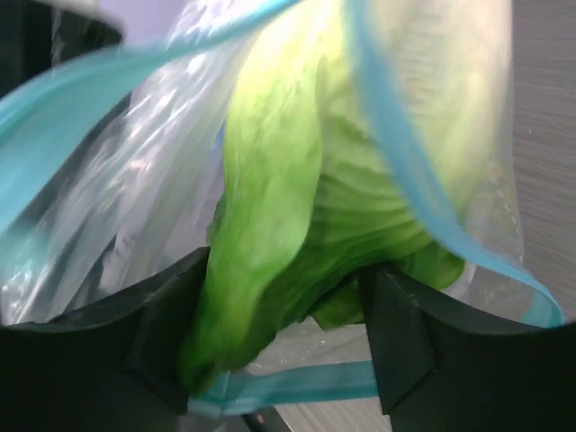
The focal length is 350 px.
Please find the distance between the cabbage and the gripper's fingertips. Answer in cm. About 4.9 centimetres.
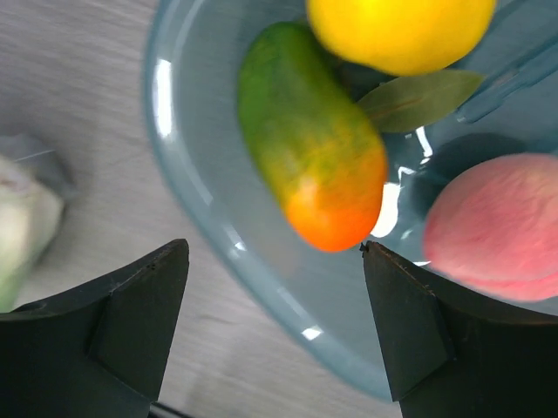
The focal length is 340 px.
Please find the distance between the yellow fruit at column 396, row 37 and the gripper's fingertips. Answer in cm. About 10.0 centimetres.
